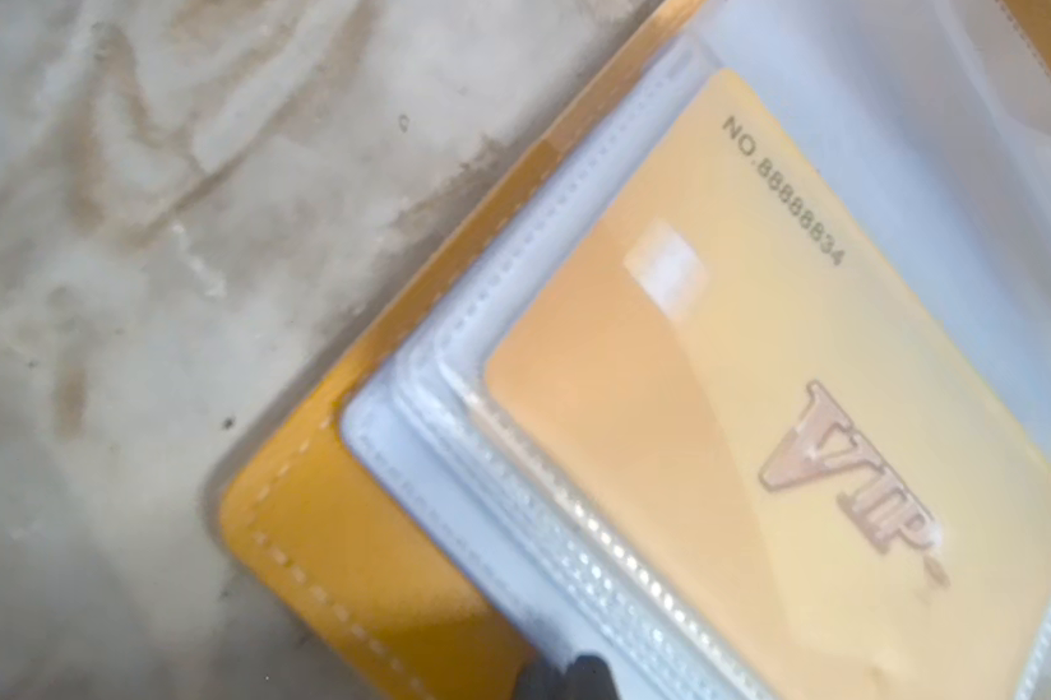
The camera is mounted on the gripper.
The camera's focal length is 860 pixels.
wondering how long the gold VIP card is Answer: about 8.5 centimetres
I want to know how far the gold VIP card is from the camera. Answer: about 10.7 centimetres
